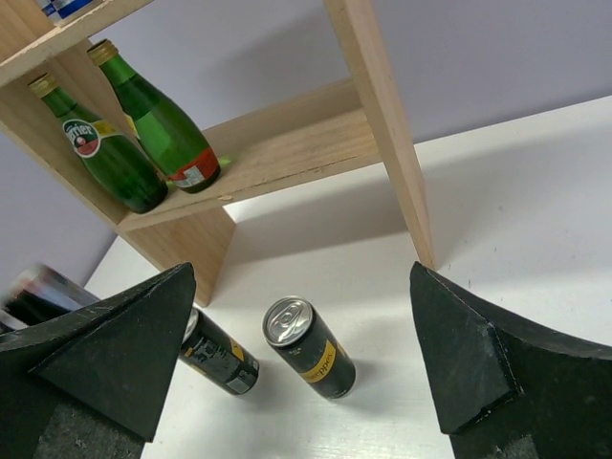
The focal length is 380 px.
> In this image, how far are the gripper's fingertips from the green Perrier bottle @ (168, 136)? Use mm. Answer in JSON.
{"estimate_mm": 342}
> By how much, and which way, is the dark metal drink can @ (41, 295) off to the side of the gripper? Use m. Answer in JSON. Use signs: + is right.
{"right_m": -0.220}
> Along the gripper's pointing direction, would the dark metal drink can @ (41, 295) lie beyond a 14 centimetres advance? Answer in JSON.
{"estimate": false}
